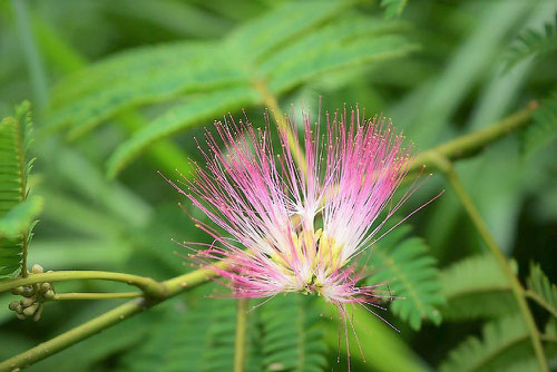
For my lab report, what is the width of the silk tree flower at column 297, row 205? Report lengths in inches. Just the number.
1.9
For my lab report, what is the width of the green foliage at column 408, row 276? Report lengths in inches. Just the number.
0.6
Which is nearer to the camera, would you say: the thin twig at column 96, row 295 or the green leaflet at column 181, row 121?
thin twig
Give the depth of the silk tree flower at column 297, row 205 relative to the camera. Report lengths in inches. Just the number.
7.7
